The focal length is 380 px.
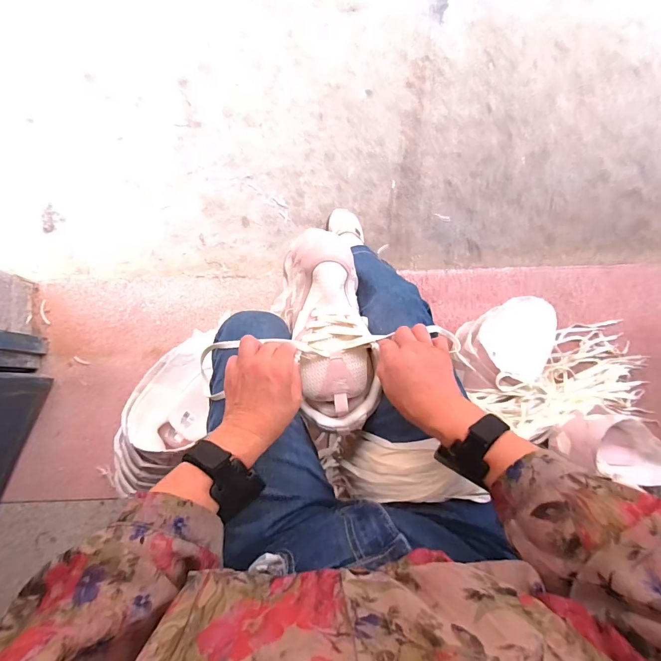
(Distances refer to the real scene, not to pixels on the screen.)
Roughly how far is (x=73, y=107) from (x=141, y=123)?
20.4 centimetres

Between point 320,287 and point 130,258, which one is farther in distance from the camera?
point 130,258

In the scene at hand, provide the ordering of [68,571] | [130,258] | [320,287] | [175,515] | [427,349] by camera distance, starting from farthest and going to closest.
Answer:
[130,258] > [320,287] > [427,349] > [175,515] > [68,571]

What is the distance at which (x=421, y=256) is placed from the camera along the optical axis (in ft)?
3.128

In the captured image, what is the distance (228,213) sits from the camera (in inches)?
38.11

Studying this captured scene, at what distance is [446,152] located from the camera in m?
1.047

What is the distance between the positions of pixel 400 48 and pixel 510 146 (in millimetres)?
425

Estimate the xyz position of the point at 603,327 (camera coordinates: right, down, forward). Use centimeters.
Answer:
(66.7, -0.8, 92.3)

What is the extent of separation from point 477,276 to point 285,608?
85.7cm

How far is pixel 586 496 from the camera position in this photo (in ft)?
0.930

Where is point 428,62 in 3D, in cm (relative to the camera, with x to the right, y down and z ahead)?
(28.3, -77.0, 108.8)

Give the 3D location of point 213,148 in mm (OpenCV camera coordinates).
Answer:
(-311, -485, 1007)

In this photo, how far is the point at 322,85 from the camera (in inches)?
41.95

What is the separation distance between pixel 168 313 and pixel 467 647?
0.868m

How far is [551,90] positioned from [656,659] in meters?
1.300

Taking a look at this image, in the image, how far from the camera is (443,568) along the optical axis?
0.856 ft

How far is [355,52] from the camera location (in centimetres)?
107.7

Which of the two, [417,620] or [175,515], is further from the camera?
[175,515]

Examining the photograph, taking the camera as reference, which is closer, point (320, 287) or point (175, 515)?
point (175, 515)

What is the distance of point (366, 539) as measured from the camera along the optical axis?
0.329m

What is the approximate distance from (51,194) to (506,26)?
4.533ft

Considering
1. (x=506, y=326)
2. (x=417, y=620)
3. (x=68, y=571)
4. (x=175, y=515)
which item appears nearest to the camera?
(x=417, y=620)

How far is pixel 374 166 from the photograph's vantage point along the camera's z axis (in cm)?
100.4
